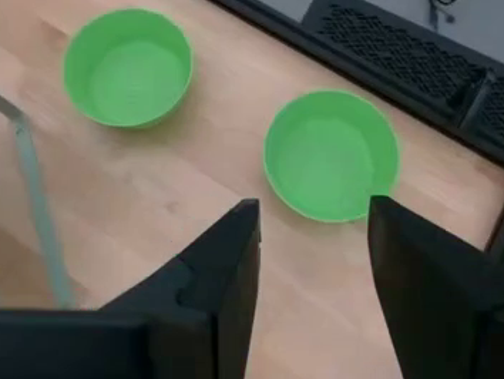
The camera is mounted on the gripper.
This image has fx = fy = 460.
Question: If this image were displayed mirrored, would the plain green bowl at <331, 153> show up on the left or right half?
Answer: Left

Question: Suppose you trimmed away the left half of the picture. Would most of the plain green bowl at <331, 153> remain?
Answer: Yes

